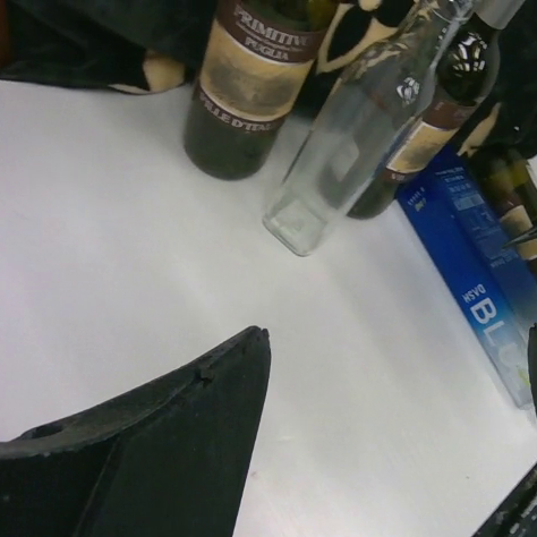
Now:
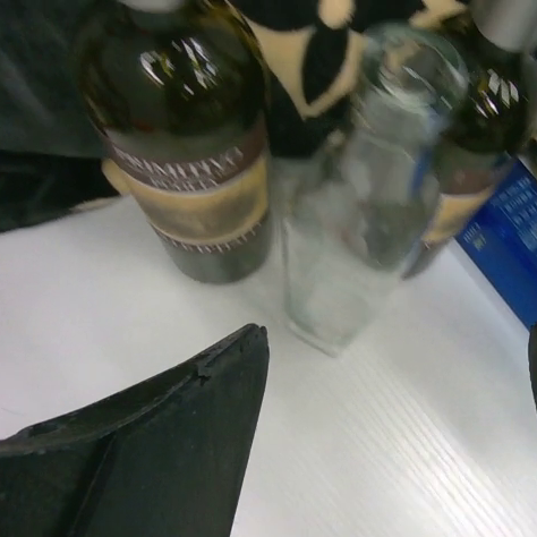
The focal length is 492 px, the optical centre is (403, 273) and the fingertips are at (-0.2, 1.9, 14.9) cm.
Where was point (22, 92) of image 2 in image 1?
out of view
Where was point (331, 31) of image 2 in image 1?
[362, 11]
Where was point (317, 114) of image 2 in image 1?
[329, 71]
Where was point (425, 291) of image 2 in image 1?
[366, 235]
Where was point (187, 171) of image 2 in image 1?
[276, 38]
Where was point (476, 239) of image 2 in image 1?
[418, 202]
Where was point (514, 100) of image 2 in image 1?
[480, 68]
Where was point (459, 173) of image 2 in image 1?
[439, 103]
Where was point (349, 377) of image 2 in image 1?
[309, 278]
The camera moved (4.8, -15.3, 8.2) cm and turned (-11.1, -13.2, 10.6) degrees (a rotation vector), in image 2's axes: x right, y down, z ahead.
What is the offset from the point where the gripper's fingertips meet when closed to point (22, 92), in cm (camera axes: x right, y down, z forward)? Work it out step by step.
Same point in image 1: out of view, so can't triangulate
Estimated depth ≈ 25.7 cm
Right of the camera ≈ -20.2 cm
Down from the camera ≈ -9.6 cm
From the fingertips = (right, down, depth) - fingertips = (-20.2, -9.6, 25.7) - (-0.2, 1.9, 14.9) = (-20.0, -11.5, 10.8) cm
If I closed now, would that point be between the fingertips? no
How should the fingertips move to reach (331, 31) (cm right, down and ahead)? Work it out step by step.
Same point in image 1: (362, 11)
Lens distortion: small
With the camera's turn undone = (362, 11) rotated by (11.1, 13.2, -10.6) degrees = (414, -122)
Disparity in y = -122 - 31 = -153 px
Pixels from centre = -122 - 273 = -395 px
Depth = (focal length * move down - pixels from centre * move ahead) / disparity = (492 * (-15.3) - (-395) * 8.2) / (-153) = (-7527.6 - (-3239)) / (-153) = -4288.6 / (-153) = 28.0 cm
Right of the camera = (x - centre x) * depth / focal length = (331 - 403) * 28.0 / 492 = -4.1 cm
Down from the camera = (y - centre y) * depth / focal length = (31 - 273) * 28.0 / 492 = -13.8 cm
From the fingertips = (right, down, depth) - fingertips = (-4.1, -13.8, 28.0) - (-0.2, 1.9, 14.9) = (-3.9, -15.7, 13.1) cm
If I closed now, would that point be between the fingertips? no
